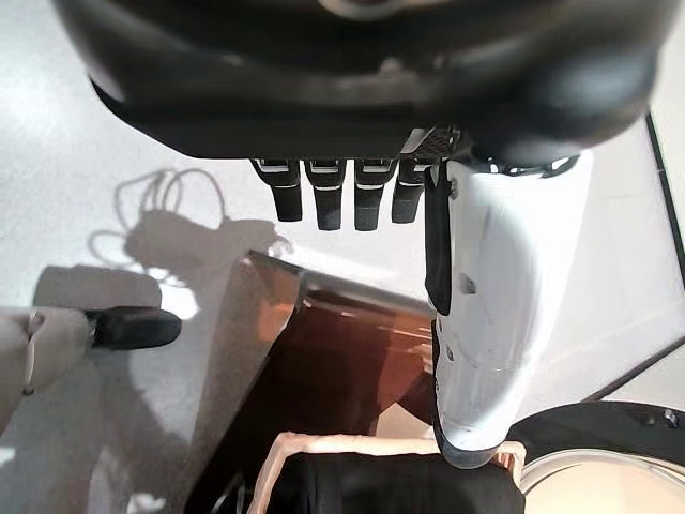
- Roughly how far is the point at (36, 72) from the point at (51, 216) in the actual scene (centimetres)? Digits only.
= 21
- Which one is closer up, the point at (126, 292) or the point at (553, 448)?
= point at (553, 448)
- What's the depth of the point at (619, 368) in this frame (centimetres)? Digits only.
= 107
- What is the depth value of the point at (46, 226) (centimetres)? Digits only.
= 49
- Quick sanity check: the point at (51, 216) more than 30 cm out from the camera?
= yes
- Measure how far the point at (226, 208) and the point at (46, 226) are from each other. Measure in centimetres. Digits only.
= 24
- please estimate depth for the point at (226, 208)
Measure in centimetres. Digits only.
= 60
